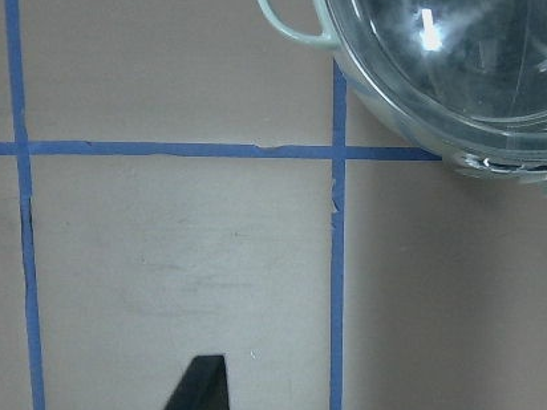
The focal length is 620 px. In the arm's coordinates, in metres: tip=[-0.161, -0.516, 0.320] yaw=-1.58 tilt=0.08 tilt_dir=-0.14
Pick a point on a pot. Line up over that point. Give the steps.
Pot: at (530, 51)
Going straight down, the gripper lands at: (388, 219)
Gap right in the image ≈ 0.092 m
Gap up in the image ≈ 0.116 m
Image right, in the arm's axes = (cos(yaw), sin(yaw)) = (cos(-1.58), sin(-1.58)) = (-0.009, -1.000)
Image up, in the arm's axes = (-sin(yaw), cos(yaw)) = (1.000, -0.009)
Move = gap right · image right + gap up · image up = 0.092 · (-0.009, -1.000) + 0.116 · (1.000, -0.009) = (0.115, -0.093) m
Target = tip + move = (-0.161, -0.516) + (0.115, -0.093) = (-0.046, -0.609) m
Length of the move = √(0.115² + (-0.093)²) = 0.148 m
Lined up before moving (within 0.02 m)? 0.148 ≥ 0.02, so no
